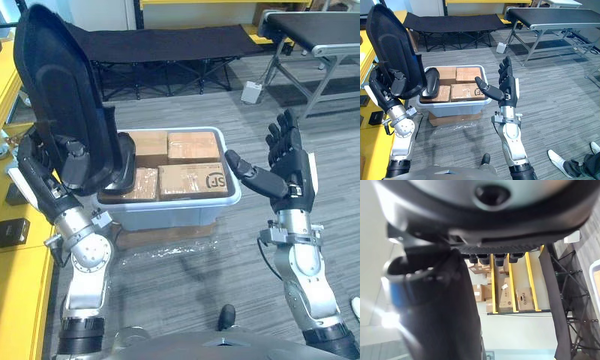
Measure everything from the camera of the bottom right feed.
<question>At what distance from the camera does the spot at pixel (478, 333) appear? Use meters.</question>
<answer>0.080 meters</answer>
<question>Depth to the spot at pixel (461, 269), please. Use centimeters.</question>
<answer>6.4 centimeters</answer>
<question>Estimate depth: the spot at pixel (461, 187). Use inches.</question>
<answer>1.6 inches</answer>
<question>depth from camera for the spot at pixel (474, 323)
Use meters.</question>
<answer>0.076 meters</answer>
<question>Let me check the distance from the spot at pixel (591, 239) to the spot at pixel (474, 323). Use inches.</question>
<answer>67.3 inches</answer>
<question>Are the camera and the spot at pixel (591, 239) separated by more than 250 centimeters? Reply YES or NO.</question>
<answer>NO</answer>
